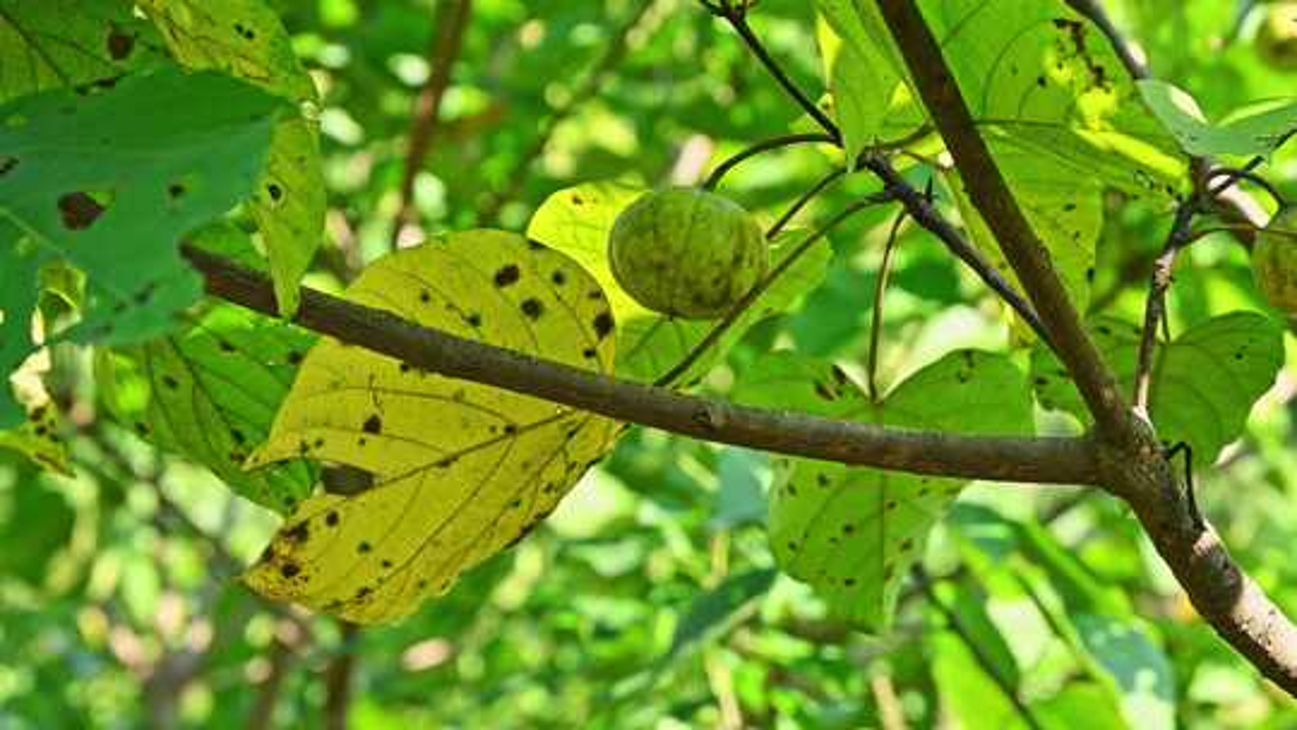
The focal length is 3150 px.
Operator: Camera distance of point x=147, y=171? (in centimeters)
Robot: About 56.0 cm.
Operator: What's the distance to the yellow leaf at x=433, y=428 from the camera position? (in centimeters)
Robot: About 71.4 cm.
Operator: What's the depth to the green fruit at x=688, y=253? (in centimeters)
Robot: About 68.2 cm.
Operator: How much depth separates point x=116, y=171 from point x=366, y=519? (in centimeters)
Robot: About 15.2 cm.
